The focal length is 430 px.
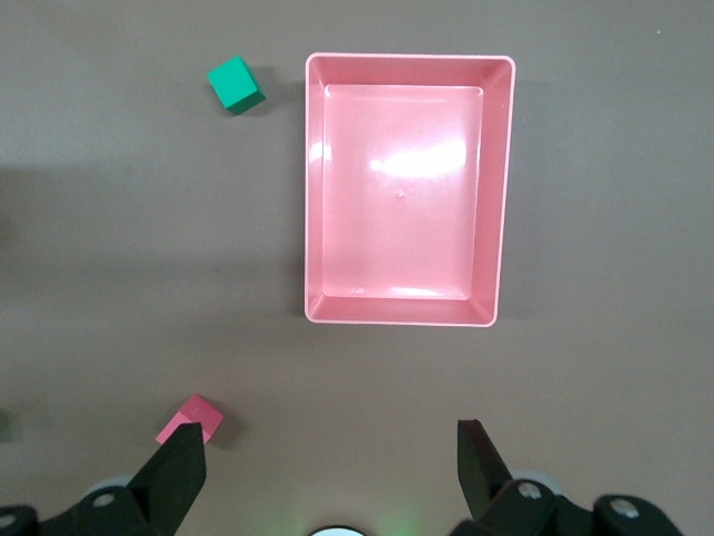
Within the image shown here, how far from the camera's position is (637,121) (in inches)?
22.77

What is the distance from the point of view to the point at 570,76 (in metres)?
0.57

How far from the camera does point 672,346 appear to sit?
0.63 meters

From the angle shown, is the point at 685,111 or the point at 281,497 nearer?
the point at 685,111

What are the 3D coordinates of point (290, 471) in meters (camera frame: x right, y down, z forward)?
(-0.111, 0.325, 0.692)

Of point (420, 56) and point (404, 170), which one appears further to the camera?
point (404, 170)

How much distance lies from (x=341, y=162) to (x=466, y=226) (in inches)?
7.78

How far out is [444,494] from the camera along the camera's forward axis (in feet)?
2.27

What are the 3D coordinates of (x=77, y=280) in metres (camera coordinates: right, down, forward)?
(-0.424, 0.017, 0.644)

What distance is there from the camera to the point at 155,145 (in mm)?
604

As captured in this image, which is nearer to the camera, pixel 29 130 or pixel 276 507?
pixel 29 130

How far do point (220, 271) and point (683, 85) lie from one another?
68.5 centimetres

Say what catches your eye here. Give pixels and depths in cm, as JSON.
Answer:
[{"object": "pink tray", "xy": [317, 201], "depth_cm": 58.3}, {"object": "green cube", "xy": [237, 84], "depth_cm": 54.3}]

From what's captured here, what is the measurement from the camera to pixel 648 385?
645 mm

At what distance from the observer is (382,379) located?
2.159 feet

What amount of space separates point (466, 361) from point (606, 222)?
0.28 metres

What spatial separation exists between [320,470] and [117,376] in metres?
0.35

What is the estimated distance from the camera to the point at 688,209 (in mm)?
597
